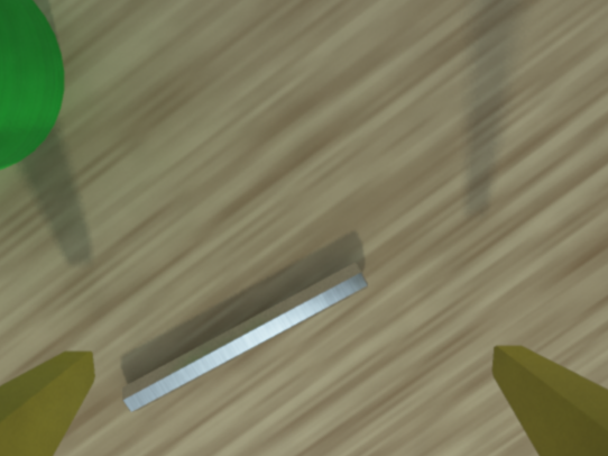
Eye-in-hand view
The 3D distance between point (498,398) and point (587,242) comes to six centimetres.
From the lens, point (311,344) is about sixteen centimetres away.
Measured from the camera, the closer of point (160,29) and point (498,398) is point (160,29).
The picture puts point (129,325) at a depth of fifteen centimetres.
